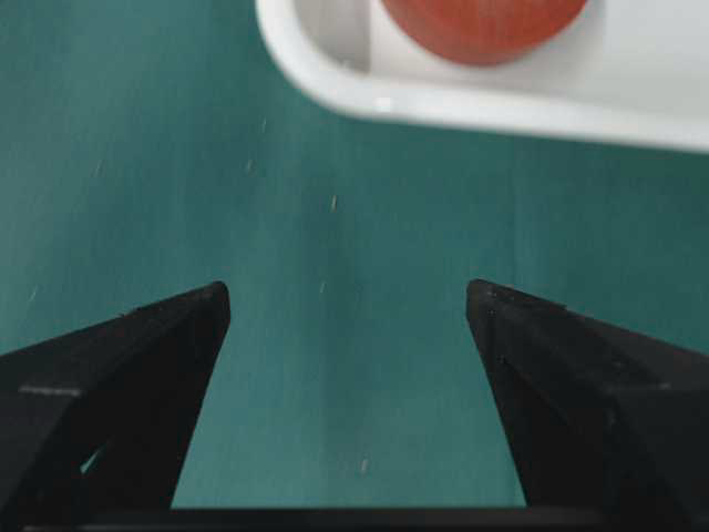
I want to know how far the spot at pixel <143, 125> is from the camera. No need to be exact. Spell it out.
Answer: Twenty-two centimetres
How far is the spot at pixel <441, 187> away from the spot at pixel <50, 507>? No need to be exact. Spell it out.
Answer: Nineteen centimetres
What's the camera-distance offset of the spot at pixel <349, 220> beyond the spot at pixel <50, 507>? No need to be exact. Spell it out.
Answer: Sixteen centimetres
I want to know how far the spot at pixel <235, 439> is from the camera. No need to be exact. Spell it out.
Answer: Twenty-two centimetres
Along the viewing direction, how far away is the spot at pixel <441, 187>? No need to be exact. Spell it out.
Answer: Twenty-five centimetres
